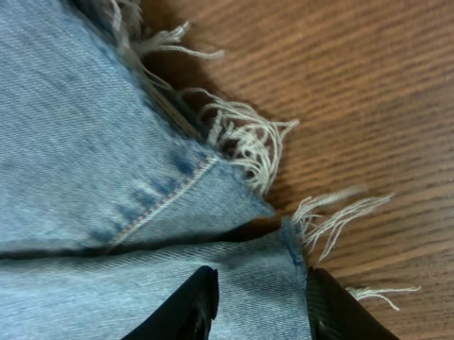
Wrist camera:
For alignment with the light blue denim jeans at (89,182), is a left correction of the hand required? True or false?
Answer:
true
What is the depth value of the light blue denim jeans? Answer in a sentence.
Answer:
The image puts the light blue denim jeans at a depth of 0.093 metres.
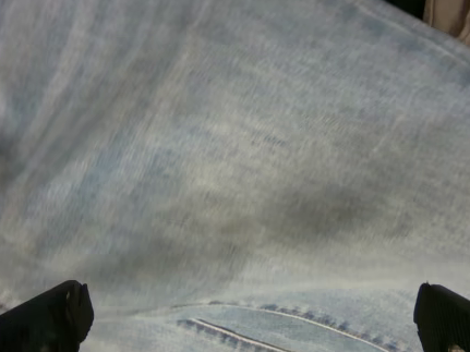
For alignment with the light blue denim jeans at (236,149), is a left correction of the hand required? True or false?
Answer:
true
What is the depth value of the light blue denim jeans? Answer in a sentence.
Answer:
The image puts the light blue denim jeans at a depth of 0.204 metres.
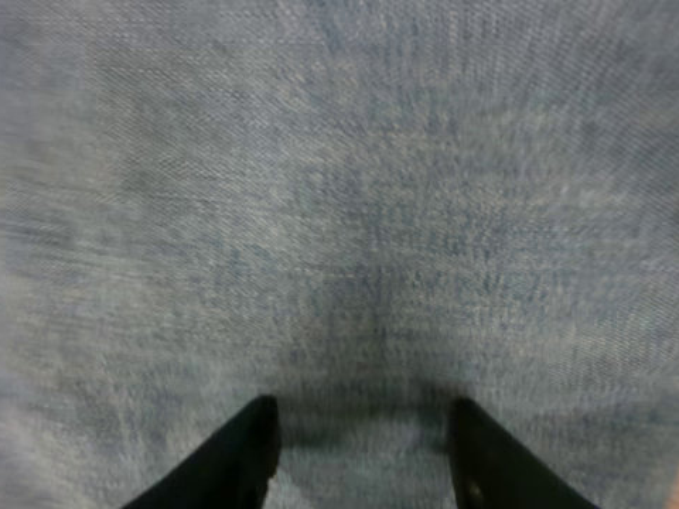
What is the depth value of the blue cloth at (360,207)? Answer in a sentence.
Answer:
The image puts the blue cloth at a depth of 0.096 metres.
